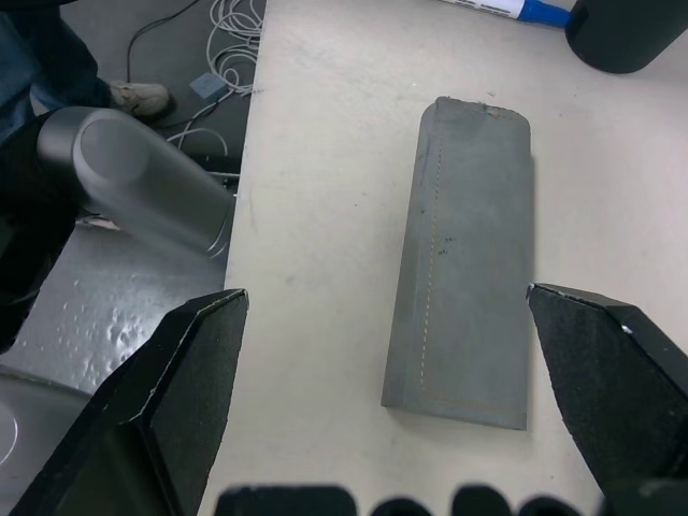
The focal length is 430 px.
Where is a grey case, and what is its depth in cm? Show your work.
Pixel: (468, 263)
Edges: (402, 252), (534, 271)
Size in the image = √((534 − 402)² + (271 − 252)²) = 133 px
Actual size ≈ 6.1 cm
Distance from the camera = focal length × actual size ÷ size in the image = 430 × 6.1 ÷ 133 = 19.7 cm
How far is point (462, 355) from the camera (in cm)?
17.8
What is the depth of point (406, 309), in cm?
18.9
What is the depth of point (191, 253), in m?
0.466
